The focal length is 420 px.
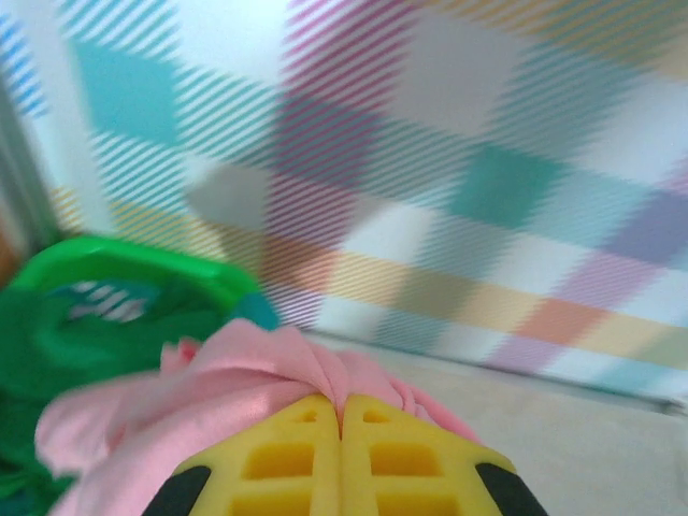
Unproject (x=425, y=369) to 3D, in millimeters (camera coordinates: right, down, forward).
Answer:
(125, 157, 603)

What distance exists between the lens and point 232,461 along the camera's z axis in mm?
64

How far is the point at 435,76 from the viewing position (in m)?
0.331

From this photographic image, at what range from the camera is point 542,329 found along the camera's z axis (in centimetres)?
56.1

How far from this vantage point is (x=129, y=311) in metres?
0.507

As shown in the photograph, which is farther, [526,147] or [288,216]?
[288,216]

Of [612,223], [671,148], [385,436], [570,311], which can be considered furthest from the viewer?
[570,311]

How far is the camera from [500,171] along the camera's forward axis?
390 millimetres

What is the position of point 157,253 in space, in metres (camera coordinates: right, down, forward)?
(-0.219, -0.008, 0.511)

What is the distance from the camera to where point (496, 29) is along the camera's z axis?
0.302m

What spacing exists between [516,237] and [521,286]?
0.085 meters

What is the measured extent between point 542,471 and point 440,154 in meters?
0.440

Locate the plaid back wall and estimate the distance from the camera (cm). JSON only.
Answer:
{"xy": [430, 141], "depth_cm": 37.4}

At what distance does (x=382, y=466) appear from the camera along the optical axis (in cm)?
7.2

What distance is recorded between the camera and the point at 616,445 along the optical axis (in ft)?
1.939

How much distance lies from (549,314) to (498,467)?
53.6 cm

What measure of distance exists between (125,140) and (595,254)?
0.498 meters

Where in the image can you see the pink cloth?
(238, 376)

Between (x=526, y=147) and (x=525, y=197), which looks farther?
(x=525, y=197)
